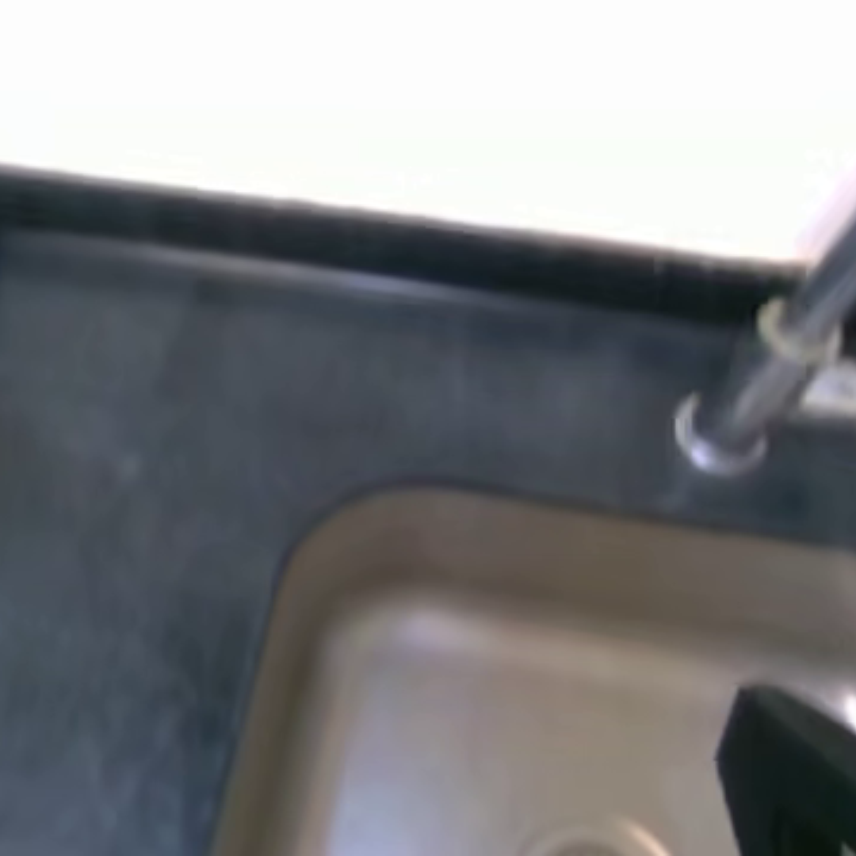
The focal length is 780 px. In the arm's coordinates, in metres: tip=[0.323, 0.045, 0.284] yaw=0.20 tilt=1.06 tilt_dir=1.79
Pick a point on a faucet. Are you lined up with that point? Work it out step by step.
Faucet: at (790, 372)
Spot straight below the gripper: (360, 850)
Error right in the picture ≈ 0.195 m
Error up in the picture ≈ 0.194 m
Picture right, in the arm's axes = (cos(yaw), sin(yaw)) = (cos(0.20), sin(0.20)) = (0.980, 0.199)
Picture up, in the arm's axes = (-sin(yaw), cos(yaw)) = (-0.199, 0.980)
Move = error right × picture right + error up × picture up = 0.195 × (0.980, 0.199) + 0.194 × (-0.199, 0.980) = (0.152, 0.229) m
Goal = tip + move = (0.323, 0.045) + (0.152, 0.229) = (0.475, 0.274) m
Length of the move = √(0.152² + 0.229²) = 0.275 m
Lined up (within 0.02 m)? 0.275 ≥ 0.02, so no
